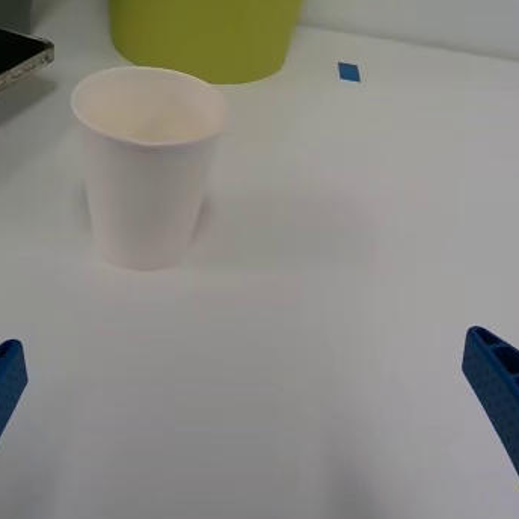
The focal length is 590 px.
> Is the width of the white paper cup over 0.9 inches?
(A) Yes
(B) No
A
> what sideways direction should the white paper cup move in to be centred in the image horizontally?
(A) right
(B) left
A
